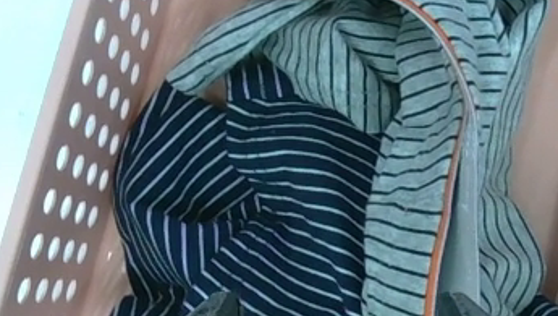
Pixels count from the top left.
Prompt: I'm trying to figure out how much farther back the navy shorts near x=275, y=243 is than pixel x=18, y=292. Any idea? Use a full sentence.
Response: From the camera, the navy shorts near x=275, y=243 are more distant than pixel x=18, y=292 by 0.038 meters.

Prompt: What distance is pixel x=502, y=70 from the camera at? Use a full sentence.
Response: The estimated depth of pixel x=502, y=70 from the camera is 0.232 meters.

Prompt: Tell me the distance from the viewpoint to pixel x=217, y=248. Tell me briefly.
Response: The distance from the camera to pixel x=217, y=248 is 0.265 meters.

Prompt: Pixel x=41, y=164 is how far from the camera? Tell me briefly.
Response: The distance from the camera to pixel x=41, y=164 is 0.224 meters.

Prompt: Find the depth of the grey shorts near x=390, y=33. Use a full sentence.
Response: The camera's distance to the grey shorts near x=390, y=33 comes out to 0.256 meters.

